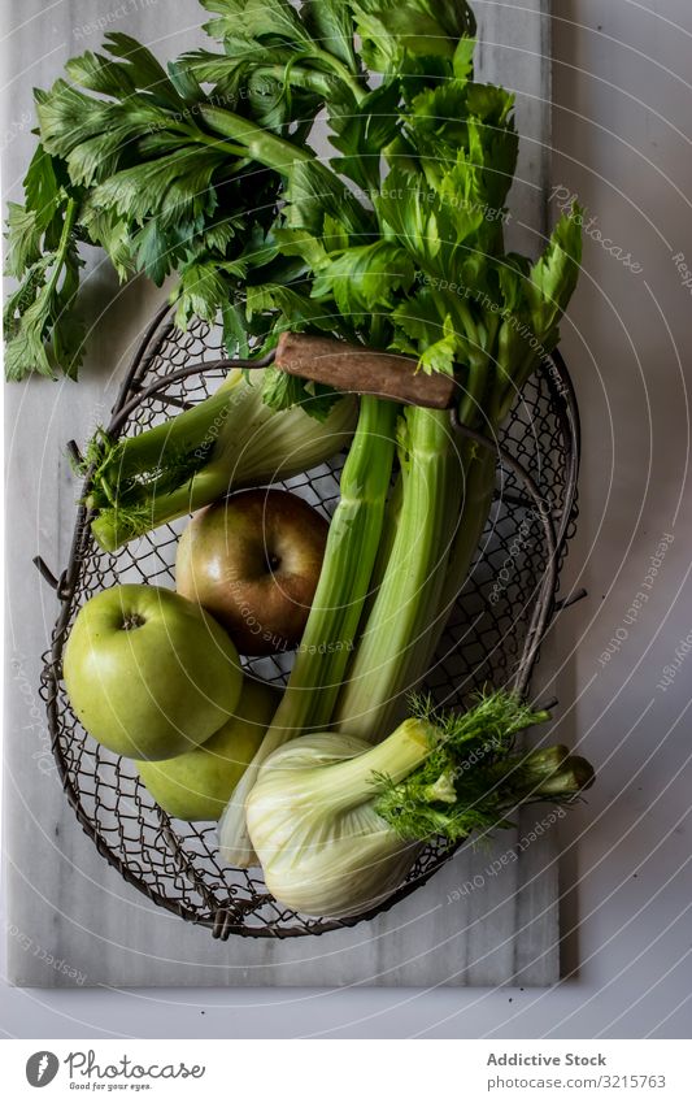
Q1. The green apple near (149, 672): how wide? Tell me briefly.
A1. roughly 8.0 cm

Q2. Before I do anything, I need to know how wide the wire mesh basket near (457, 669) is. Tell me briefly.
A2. About 27.4 cm across.

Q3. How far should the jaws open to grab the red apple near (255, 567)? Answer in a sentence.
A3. It measures about 7.6 cm.

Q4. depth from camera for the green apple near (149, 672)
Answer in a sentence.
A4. The green apple near (149, 672) sits about 70.5 cm away.

